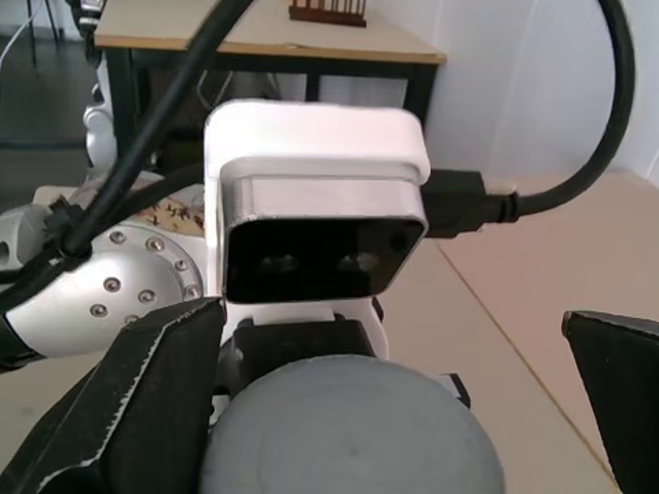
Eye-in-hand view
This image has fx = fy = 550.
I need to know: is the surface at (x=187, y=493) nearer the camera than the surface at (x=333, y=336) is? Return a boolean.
True
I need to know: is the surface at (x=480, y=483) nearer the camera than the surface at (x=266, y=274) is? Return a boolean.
True
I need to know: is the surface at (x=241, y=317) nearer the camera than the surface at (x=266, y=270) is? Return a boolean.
False
